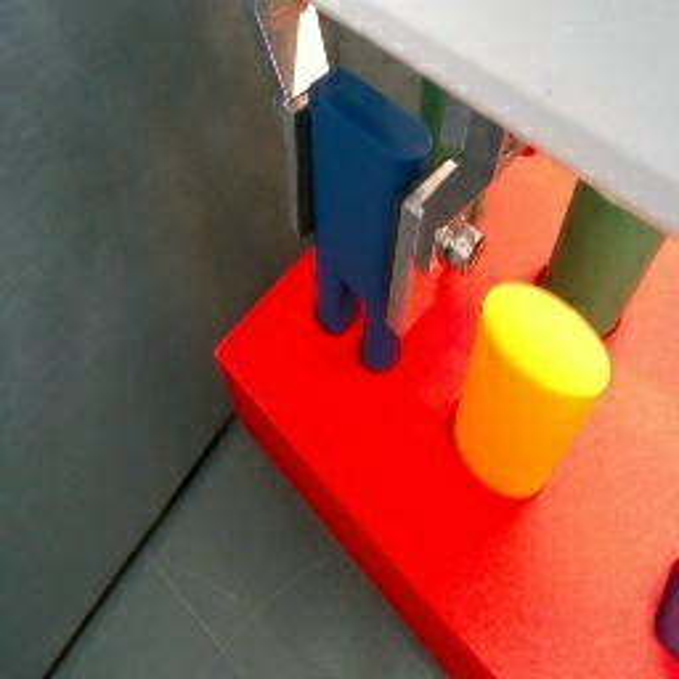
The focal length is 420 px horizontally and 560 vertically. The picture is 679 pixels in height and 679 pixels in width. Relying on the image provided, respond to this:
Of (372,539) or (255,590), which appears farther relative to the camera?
(255,590)

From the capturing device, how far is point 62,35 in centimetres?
18.2

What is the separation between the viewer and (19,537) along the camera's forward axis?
166mm

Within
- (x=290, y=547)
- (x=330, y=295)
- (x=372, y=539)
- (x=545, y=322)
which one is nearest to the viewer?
(x=545, y=322)

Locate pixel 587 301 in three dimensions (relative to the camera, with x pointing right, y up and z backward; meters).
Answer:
(0.099, 0.012, -0.159)

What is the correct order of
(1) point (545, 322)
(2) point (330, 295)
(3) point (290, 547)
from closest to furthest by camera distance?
(1) point (545, 322) < (2) point (330, 295) < (3) point (290, 547)

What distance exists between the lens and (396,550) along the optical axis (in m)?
0.138

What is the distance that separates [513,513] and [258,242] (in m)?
0.162

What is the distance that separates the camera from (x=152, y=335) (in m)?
0.198

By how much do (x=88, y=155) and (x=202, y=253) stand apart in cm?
5.9

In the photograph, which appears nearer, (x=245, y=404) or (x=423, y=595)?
(x=423, y=595)

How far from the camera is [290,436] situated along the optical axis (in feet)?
0.524

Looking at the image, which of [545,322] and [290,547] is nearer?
[545,322]

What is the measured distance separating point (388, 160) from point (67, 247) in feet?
0.484

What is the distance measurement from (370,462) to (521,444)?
53 mm

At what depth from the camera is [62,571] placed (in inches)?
6.87

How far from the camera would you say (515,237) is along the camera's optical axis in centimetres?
19.8

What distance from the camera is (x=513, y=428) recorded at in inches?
4.74

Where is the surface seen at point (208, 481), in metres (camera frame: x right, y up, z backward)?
(-0.062, -0.053, -0.210)

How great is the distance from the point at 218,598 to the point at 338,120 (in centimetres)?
15.7

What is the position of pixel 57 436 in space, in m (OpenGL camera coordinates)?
(-0.117, -0.030, -0.175)

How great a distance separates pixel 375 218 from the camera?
12.4cm
